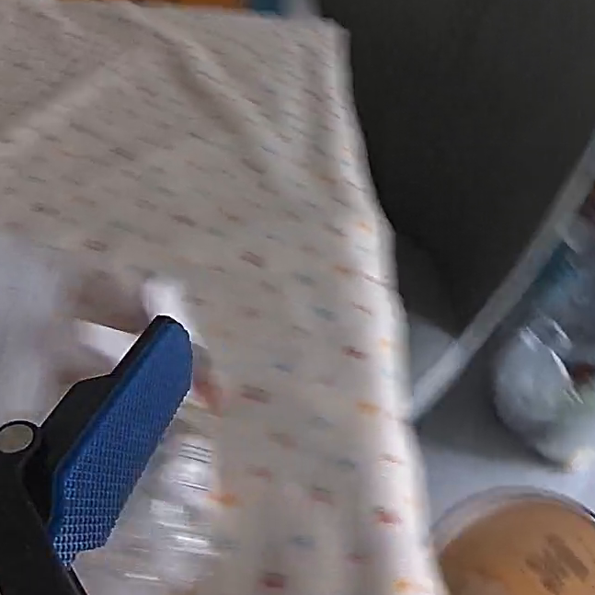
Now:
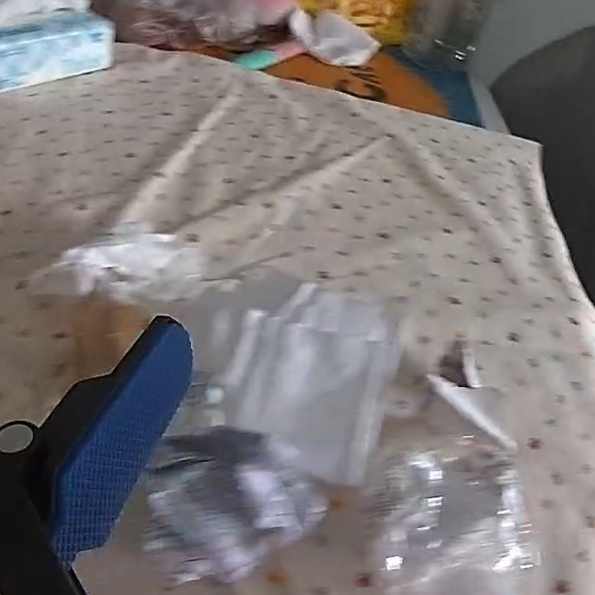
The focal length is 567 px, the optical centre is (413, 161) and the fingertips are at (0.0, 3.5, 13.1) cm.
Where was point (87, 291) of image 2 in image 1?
out of view
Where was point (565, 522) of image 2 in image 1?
[282, 496]
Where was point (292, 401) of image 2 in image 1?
out of view
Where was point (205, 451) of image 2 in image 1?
out of view
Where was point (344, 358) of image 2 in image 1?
out of view
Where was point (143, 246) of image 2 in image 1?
out of view
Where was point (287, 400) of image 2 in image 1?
out of view
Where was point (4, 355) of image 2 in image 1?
out of view
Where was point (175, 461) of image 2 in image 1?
out of view
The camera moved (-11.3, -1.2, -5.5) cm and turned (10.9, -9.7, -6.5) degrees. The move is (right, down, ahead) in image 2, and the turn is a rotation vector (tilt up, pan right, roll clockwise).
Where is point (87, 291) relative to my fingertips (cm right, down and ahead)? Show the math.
In image 1: out of view, so can't triangulate
Depth ≈ 24.3 cm
Right of the camera ≈ -16.2 cm
Down from the camera ≈ 6.5 cm
Offset = (right, down, depth) - fingertips = (-16.2, 6.5, 24.3) - (0.0, 3.5, 13.1) = (-16.2, 3.0, 11.2) cm
Between the fingers? no
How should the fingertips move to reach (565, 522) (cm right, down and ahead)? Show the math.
In image 1: (282, 496)
Lens distortion: too large to triangulate
Depth ≈ 23.2 cm
Right of the camera ≈ 7.5 cm
Down from the camera ≈ 17.9 cm
Offset = (right, down, depth) - fingertips = (7.5, 17.9, 23.2) - (0.0, 3.5, 13.1) = (7.5, 14.4, 10.1) cm
Between the fingers? no
